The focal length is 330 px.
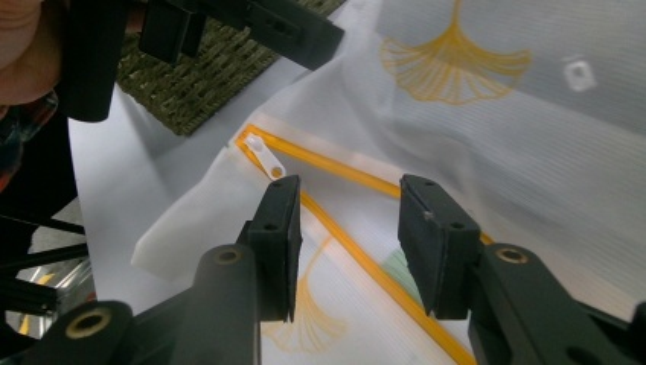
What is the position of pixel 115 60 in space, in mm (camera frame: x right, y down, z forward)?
(-108, -64, 170)

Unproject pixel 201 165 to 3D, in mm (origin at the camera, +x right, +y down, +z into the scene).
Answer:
(-92, -13, 253)

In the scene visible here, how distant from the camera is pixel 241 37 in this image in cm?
26.0

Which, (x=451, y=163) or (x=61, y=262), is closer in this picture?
(x=451, y=163)

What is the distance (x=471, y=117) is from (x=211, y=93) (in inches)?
8.11

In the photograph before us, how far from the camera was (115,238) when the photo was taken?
0.249 meters

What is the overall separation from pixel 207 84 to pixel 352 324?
21.1 cm

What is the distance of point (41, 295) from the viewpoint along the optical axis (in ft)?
3.966

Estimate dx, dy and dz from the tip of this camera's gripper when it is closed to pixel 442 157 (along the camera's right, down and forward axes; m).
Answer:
(0.044, -0.017, 0.033)

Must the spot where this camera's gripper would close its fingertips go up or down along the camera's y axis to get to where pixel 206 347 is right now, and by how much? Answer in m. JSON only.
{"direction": "down", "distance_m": 0.018}

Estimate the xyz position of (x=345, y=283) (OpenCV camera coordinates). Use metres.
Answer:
(0.011, 0.049, 0.161)

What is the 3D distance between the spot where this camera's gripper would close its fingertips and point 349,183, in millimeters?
72

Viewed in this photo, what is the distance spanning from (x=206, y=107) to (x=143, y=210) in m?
0.095

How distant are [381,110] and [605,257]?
105mm

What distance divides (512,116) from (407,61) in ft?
0.166

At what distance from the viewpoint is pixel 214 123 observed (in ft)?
0.903

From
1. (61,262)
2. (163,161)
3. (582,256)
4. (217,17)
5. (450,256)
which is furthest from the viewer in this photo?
(61,262)

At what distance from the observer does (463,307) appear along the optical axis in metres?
0.073

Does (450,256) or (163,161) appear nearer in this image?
(450,256)

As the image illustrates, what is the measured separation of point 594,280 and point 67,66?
0.828 feet

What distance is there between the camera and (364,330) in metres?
0.146

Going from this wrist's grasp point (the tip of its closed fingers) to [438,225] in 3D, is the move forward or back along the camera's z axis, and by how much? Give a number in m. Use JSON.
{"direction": "back", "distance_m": 0.040}

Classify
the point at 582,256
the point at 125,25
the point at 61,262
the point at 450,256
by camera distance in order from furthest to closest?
1. the point at 61,262
2. the point at 125,25
3. the point at 582,256
4. the point at 450,256

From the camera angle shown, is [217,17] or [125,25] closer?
[217,17]

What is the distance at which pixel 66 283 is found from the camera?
128.7cm

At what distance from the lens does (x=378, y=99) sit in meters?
0.160

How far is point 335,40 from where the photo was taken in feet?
0.497
